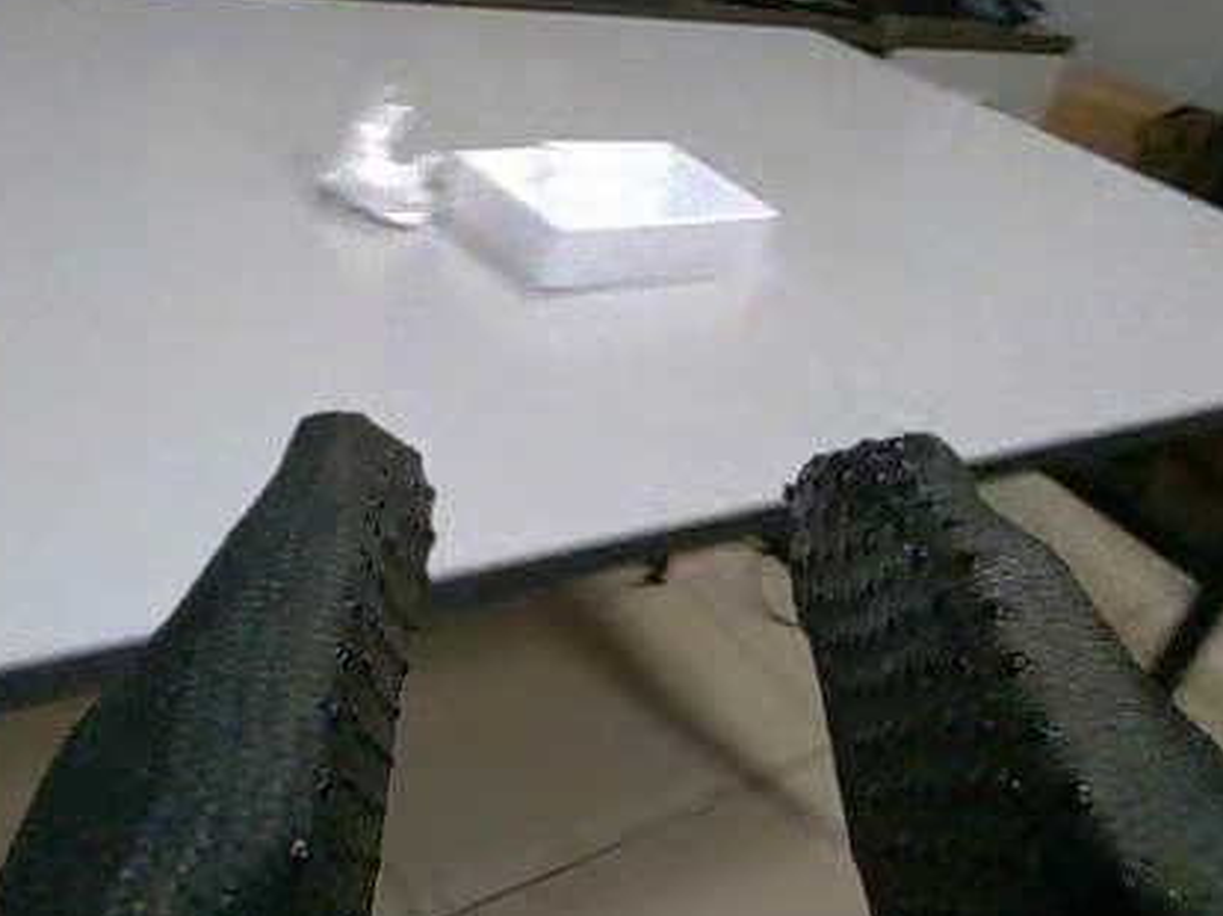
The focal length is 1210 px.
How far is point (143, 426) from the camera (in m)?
0.390
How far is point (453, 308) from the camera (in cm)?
51.4
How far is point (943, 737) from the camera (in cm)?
7.1
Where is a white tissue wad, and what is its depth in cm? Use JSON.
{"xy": [607, 234], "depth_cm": 54.2}
